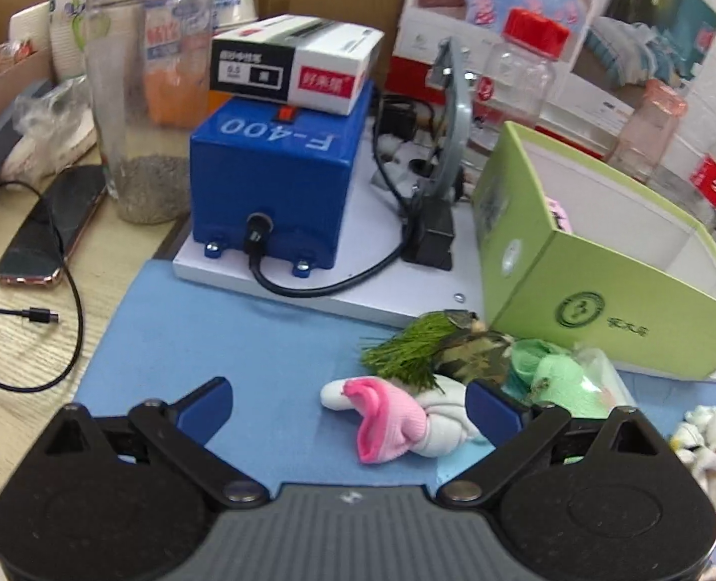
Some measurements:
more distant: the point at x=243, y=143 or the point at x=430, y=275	The point at x=430, y=275.
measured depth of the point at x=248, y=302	8.8 in.
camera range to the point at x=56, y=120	9.3 in.
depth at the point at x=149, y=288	8.4 in.
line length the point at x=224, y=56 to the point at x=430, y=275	7.8 in.
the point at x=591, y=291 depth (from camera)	7.5 in.
